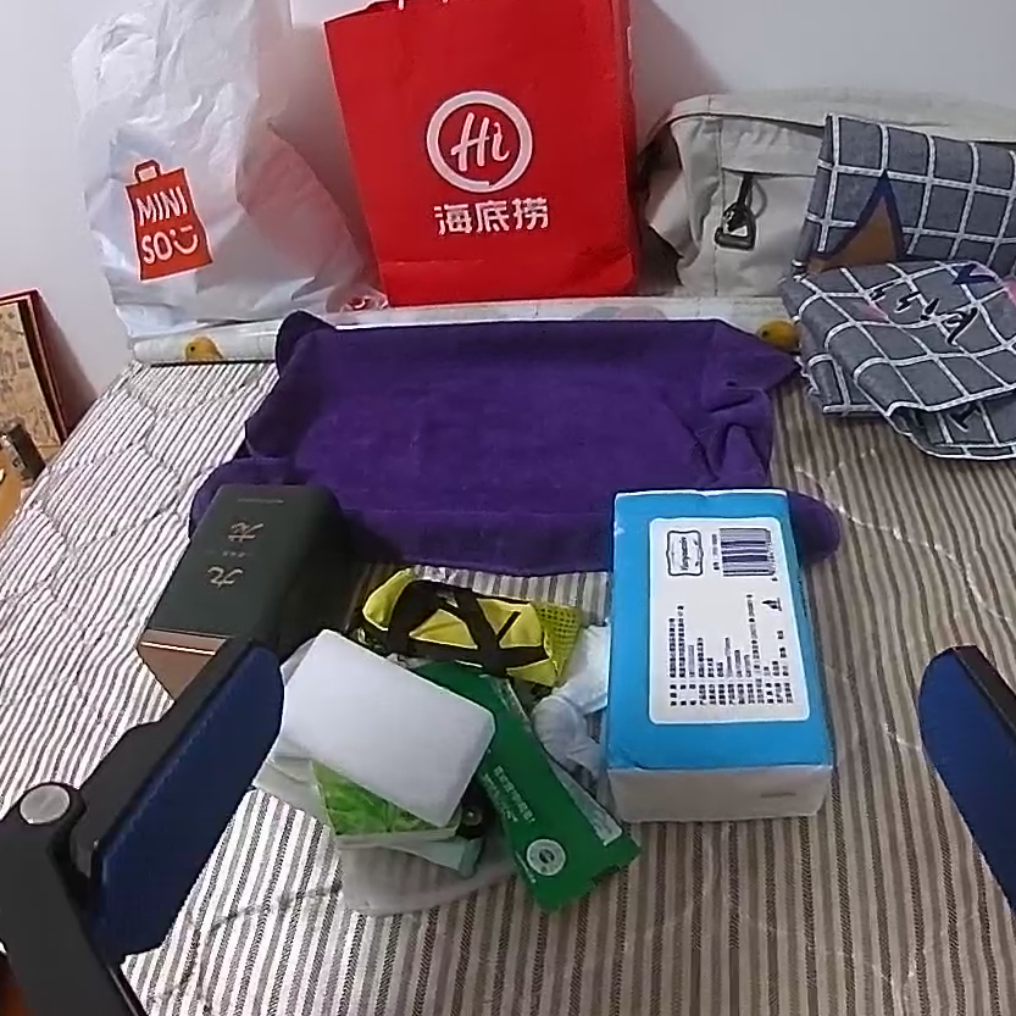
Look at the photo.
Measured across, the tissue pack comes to 9 cm.
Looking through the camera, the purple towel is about 51 cm away.
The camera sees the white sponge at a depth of 26 cm.
